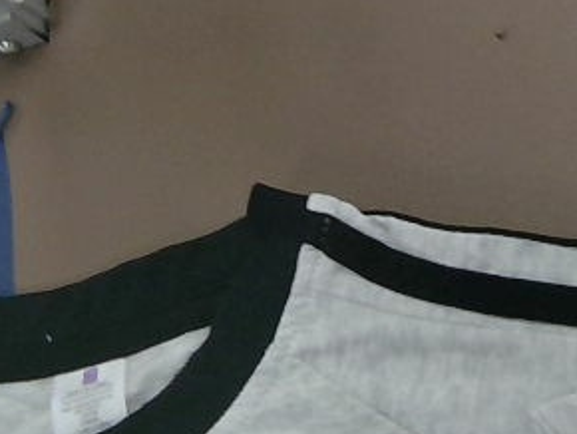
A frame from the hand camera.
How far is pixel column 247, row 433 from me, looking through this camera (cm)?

28.6 centimeters

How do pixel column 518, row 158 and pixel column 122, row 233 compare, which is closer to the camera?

pixel column 518, row 158

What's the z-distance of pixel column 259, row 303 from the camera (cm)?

28.9 centimeters

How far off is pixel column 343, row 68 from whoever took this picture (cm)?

30.5 centimeters

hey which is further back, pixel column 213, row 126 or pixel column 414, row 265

pixel column 213, row 126

